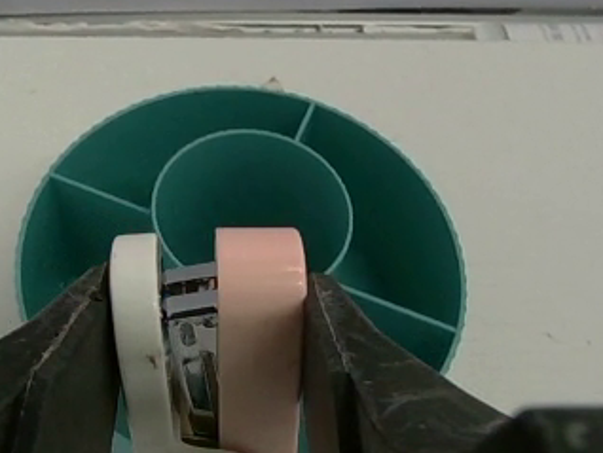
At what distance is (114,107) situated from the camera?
0.394 metres

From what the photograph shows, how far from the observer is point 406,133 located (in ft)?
1.368

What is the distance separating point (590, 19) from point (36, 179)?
1.273 feet

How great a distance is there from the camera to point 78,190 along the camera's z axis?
0.814ft

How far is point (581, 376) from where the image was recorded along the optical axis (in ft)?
1.149

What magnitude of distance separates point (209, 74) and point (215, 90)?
0.142 meters

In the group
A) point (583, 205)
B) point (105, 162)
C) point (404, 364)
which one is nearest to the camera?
point (404, 364)

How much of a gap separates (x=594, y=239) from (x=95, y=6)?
32.1cm

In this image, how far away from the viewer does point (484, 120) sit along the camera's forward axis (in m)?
0.433

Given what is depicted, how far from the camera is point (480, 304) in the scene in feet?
1.192

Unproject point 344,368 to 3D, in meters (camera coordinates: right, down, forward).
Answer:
(0.005, 0.018, 0.096)

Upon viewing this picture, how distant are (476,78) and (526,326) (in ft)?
0.534

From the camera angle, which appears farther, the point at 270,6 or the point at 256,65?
the point at 270,6

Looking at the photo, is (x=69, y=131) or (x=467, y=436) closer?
(x=467, y=436)

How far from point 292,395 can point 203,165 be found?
0.118 m

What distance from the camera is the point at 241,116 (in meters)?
0.291

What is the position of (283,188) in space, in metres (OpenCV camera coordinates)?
(-0.007, -0.013, 0.254)

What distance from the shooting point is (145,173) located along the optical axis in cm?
28.5

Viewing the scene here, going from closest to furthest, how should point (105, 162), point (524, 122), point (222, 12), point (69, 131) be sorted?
point (105, 162) → point (69, 131) → point (524, 122) → point (222, 12)

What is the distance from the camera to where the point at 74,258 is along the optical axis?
27.8 cm

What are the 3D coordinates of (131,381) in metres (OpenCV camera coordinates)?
(-0.030, 0.027, 0.130)

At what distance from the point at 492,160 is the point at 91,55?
0.230 metres
